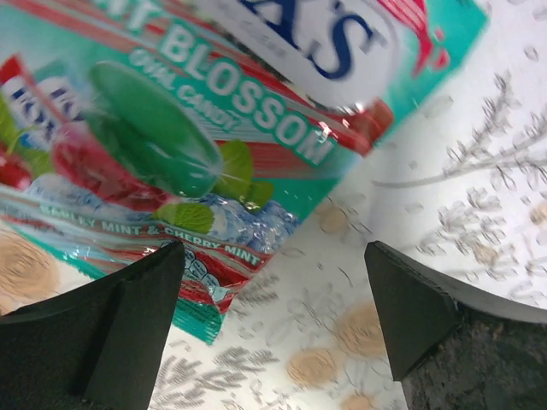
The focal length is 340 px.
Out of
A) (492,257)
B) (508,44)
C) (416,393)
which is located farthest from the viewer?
(492,257)

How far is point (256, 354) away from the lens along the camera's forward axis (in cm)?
18.1

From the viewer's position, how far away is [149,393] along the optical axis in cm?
11.0

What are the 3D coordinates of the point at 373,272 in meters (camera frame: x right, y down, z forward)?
(0.041, 0.027, 0.141)

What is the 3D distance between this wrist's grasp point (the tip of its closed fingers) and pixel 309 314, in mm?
44

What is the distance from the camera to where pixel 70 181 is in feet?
0.444

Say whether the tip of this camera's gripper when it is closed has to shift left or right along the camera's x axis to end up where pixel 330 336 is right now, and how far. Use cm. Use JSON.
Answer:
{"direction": "right", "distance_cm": 2.9}

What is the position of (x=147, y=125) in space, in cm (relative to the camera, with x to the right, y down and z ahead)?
(-4.8, -3.1, 12.5)

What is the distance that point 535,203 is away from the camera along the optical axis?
14.5 centimetres

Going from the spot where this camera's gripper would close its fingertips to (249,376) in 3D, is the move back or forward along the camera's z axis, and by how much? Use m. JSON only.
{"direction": "forward", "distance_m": 0.037}

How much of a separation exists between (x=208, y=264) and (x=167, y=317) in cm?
2.9

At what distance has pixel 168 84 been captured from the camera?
118 mm

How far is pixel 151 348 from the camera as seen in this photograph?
11.1cm

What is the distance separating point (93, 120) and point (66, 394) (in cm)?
9.5

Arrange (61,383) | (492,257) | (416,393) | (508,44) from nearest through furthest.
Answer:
(61,383)
(416,393)
(508,44)
(492,257)

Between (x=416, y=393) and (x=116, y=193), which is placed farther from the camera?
(x=116, y=193)

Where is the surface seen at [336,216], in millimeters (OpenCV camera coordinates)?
(27, 3, 150)

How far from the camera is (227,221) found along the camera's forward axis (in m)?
0.137

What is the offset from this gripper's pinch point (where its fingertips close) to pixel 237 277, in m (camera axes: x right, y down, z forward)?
(-0.017, 0.012, 0.002)

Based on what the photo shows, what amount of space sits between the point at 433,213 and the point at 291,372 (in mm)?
114

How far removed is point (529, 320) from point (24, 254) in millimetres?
199

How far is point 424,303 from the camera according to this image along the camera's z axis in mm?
92

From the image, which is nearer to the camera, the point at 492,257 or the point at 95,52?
the point at 95,52

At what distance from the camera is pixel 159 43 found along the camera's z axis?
0.115 m

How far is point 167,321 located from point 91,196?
61 millimetres

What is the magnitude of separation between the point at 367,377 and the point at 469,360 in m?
0.129
